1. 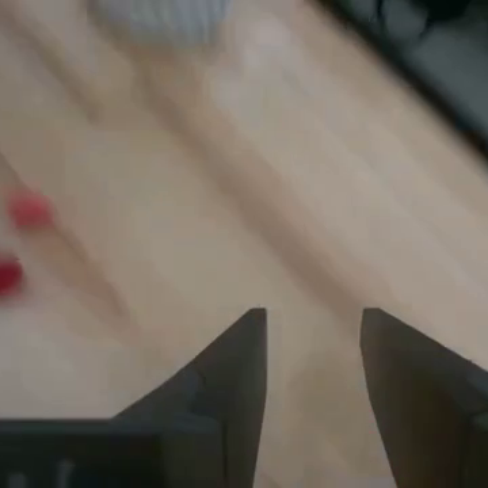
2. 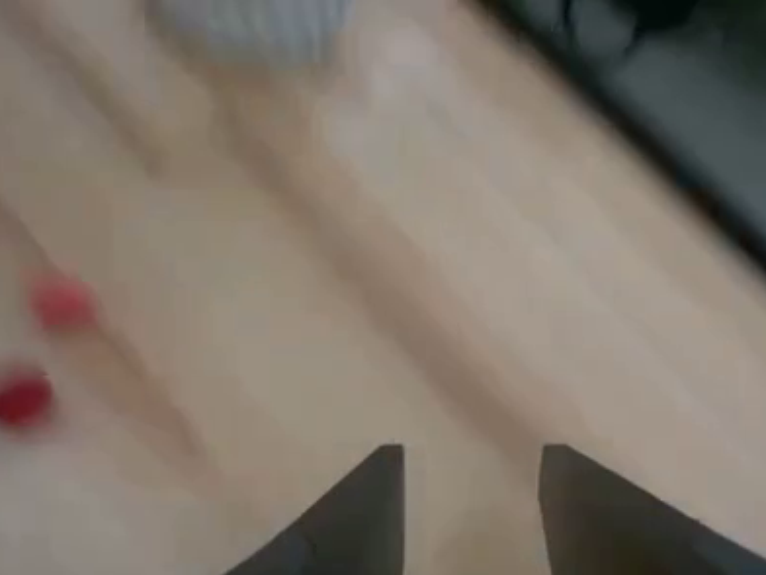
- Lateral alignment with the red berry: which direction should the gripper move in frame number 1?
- Left.
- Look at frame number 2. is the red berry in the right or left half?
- Left.
